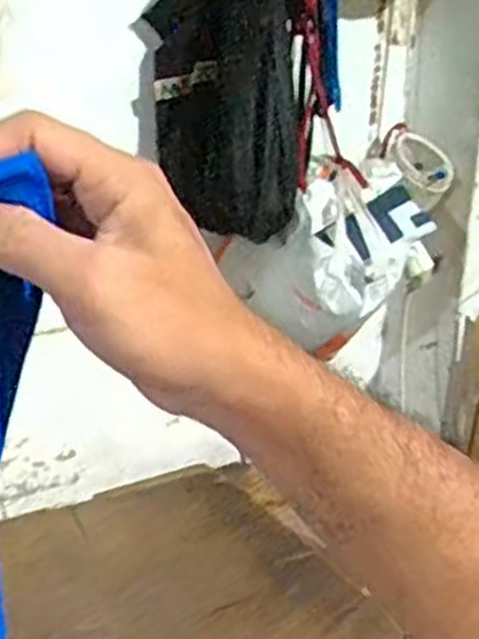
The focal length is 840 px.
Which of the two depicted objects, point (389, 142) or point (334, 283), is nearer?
point (334, 283)

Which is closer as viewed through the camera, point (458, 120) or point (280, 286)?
point (280, 286)

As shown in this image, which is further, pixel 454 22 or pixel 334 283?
pixel 454 22

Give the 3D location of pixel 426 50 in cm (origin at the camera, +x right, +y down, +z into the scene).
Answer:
(28.5, -41.0, 124.2)

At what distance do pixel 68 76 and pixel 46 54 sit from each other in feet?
0.152

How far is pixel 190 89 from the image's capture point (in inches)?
41.36

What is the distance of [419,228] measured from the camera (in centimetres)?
104.4

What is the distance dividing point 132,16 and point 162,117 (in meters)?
0.132

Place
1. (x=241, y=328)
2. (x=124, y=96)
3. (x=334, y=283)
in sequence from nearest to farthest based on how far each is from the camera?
(x=241, y=328) < (x=334, y=283) < (x=124, y=96)

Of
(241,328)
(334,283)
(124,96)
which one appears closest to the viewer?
(241,328)

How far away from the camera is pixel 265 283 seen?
3.579ft

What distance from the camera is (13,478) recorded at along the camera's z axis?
4.120ft

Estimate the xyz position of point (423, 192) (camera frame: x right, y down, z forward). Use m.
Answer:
(0.256, -0.176, 1.150)

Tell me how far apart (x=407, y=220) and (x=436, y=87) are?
1.060 feet

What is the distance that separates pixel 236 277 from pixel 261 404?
32.01 inches

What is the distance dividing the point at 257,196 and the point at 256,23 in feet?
0.677

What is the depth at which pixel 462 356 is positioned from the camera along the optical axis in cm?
131.4

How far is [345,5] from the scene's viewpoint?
3.966 ft

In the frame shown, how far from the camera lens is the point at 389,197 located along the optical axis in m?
1.051

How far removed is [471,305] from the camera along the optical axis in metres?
1.296

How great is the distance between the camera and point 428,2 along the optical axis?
1.210 meters

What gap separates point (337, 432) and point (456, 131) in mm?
1007

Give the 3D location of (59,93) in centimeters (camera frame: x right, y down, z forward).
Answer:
(-24.7, -31.1, 116.6)
